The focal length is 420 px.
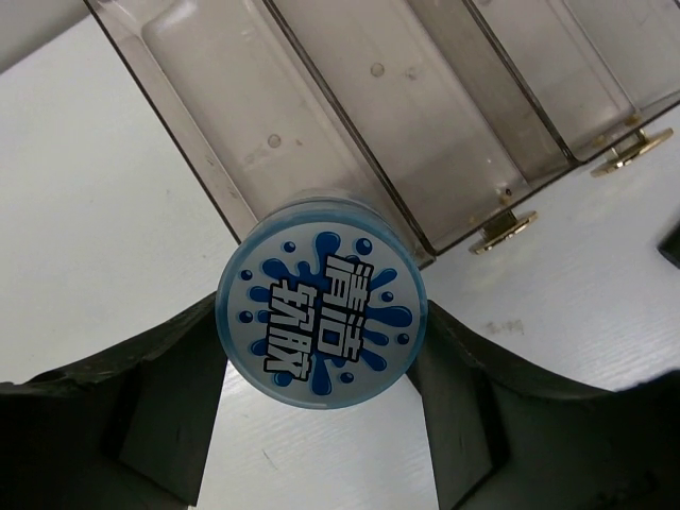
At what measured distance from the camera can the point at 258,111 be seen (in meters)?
0.27

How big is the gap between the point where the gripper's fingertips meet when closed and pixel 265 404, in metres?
0.16

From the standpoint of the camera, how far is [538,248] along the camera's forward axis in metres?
0.26

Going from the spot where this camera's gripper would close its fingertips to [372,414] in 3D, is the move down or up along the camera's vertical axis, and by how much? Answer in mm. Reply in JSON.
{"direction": "down", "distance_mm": 85}

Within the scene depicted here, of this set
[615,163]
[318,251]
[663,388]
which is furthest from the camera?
[615,163]

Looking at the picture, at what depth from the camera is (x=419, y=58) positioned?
0.849 ft

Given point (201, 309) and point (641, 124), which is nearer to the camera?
point (201, 309)

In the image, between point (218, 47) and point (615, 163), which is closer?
point (615, 163)

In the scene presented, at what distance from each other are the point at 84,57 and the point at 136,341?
26.6cm

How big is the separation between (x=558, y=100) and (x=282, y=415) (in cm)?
26.6

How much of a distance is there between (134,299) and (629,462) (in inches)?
11.46

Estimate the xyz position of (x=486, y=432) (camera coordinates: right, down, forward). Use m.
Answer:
(0.027, 0.032, 0.075)

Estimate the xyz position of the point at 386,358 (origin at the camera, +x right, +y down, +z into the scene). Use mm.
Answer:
(14, 29, 123)

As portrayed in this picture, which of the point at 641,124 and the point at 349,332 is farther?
the point at 641,124

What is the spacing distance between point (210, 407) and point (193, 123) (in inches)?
7.92

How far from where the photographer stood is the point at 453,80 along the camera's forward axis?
10.14 inches

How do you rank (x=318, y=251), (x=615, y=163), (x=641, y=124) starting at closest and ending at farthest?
(x=318, y=251) → (x=641, y=124) → (x=615, y=163)

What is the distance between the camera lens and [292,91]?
264mm

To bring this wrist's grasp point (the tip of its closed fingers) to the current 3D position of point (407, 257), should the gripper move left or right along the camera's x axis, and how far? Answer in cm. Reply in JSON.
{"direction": "right", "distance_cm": 2.5}

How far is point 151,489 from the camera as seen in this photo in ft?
0.28

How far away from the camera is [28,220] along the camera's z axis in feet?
0.93

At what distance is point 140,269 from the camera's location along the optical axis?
279 mm

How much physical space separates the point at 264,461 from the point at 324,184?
18.8 cm

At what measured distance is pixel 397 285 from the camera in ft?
0.39

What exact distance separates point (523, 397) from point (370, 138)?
0.734 ft

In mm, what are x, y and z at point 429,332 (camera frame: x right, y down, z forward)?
(26, 21, 120)

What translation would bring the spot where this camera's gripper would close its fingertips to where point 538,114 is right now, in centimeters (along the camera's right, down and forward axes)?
(10.0, -8.5, 4.6)
